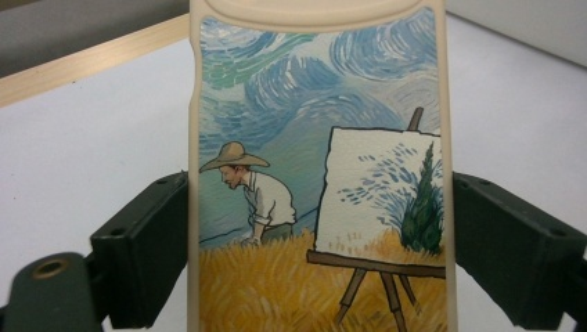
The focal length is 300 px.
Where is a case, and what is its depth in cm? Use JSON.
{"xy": [319, 139], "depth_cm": 8.3}
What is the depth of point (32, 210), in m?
0.206
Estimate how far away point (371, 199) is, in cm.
8.0
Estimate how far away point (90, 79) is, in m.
0.297
